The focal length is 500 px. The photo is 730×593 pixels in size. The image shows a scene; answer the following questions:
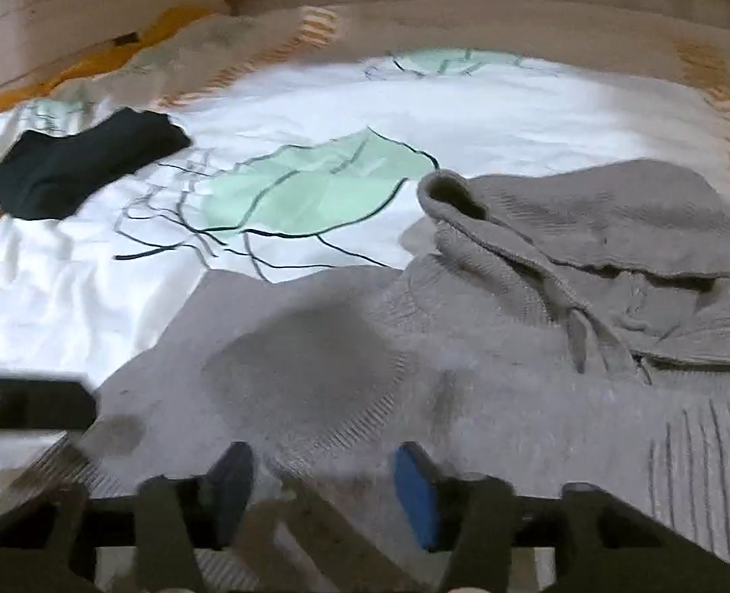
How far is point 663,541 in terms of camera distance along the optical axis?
6.4 cm

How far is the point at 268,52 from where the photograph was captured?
98.1 centimetres

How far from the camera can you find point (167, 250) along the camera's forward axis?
0.357 metres

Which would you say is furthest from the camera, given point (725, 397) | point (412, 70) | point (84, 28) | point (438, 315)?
point (84, 28)

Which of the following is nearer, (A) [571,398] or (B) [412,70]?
(A) [571,398]

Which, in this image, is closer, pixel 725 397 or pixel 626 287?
pixel 725 397

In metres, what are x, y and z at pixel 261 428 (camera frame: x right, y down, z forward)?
(-0.037, 0.047, 0.173)

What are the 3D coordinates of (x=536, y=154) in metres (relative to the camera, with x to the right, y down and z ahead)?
(0.155, -0.129, 0.420)

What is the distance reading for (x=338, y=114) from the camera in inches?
22.94

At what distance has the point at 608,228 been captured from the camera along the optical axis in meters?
0.266

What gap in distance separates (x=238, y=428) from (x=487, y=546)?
12.6cm

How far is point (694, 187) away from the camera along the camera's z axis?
285 mm

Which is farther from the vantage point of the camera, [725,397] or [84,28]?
[84,28]

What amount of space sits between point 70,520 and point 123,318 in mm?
246

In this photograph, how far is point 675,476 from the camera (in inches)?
5.90

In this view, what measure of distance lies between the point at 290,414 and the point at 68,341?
19.3 cm

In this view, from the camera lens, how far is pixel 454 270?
262 mm

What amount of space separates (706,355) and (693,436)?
4.5cm

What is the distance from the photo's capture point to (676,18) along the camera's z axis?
75.5 cm

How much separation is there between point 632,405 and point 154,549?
17.9 cm

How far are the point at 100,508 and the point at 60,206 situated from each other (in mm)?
505

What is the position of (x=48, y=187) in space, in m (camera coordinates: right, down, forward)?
(-0.345, -0.129, 0.466)

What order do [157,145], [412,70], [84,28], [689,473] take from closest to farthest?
[689,473] < [157,145] < [412,70] < [84,28]
